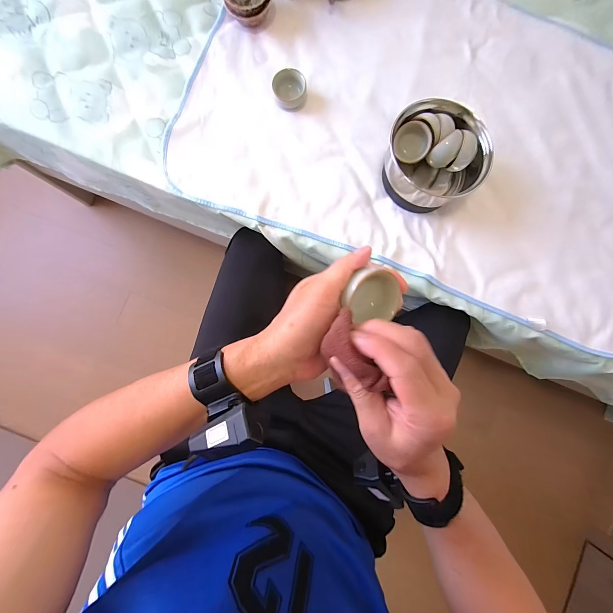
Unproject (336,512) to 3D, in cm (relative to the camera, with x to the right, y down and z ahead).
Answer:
(3.6, 25.0, 36.1)

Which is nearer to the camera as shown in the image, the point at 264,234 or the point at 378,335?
the point at 378,335

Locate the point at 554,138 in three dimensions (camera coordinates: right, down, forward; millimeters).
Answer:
(459, -312, 550)

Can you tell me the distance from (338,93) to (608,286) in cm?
61.0

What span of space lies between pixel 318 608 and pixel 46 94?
2.739ft

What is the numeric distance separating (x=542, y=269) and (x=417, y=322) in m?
0.23

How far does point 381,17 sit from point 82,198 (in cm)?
105.7

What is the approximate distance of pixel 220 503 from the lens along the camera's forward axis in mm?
322

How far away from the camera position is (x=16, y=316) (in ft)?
3.69

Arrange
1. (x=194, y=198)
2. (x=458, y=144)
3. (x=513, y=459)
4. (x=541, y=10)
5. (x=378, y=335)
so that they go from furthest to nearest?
(x=513, y=459) > (x=541, y=10) > (x=194, y=198) > (x=458, y=144) > (x=378, y=335)

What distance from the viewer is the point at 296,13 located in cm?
56.2

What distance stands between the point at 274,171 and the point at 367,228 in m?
0.19

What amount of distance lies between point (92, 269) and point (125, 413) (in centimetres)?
116.7

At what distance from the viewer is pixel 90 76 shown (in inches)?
20.66

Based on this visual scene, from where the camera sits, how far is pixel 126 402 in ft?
0.90

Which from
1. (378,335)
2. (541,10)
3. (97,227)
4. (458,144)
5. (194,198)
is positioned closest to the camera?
(378,335)

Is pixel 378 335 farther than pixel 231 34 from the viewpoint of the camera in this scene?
No

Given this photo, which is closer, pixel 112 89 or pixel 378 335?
pixel 378 335

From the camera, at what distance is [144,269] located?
1228 millimetres

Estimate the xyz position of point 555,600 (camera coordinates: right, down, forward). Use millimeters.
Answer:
(933, 1099, 1113)

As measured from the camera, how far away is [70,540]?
0.22m

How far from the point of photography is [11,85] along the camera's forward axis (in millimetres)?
520

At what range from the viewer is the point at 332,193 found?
1.718 feet
